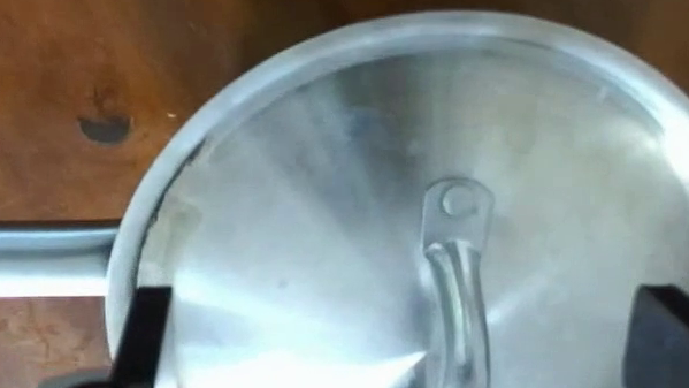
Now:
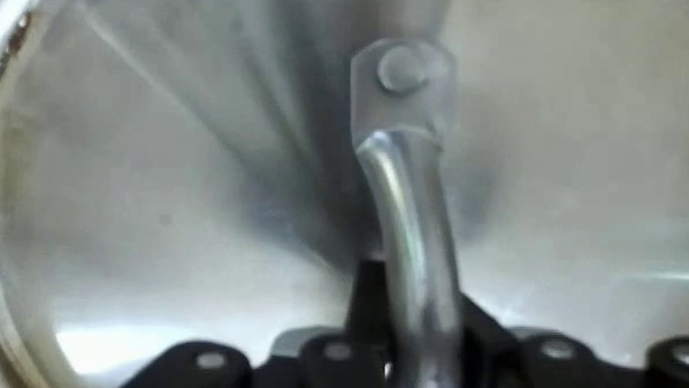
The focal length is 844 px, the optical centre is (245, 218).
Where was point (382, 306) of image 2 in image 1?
moved
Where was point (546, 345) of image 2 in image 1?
on the gripper
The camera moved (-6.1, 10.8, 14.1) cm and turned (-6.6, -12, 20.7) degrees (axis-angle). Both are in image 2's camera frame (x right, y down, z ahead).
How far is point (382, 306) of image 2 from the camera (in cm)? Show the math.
In image 1: it moved, so can't triangulate
Depth by eye ≈ 15.1 cm
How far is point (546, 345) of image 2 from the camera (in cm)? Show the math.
In image 1: it moves with the camera, so can't triangulate
Depth by eye ≈ 12.8 cm
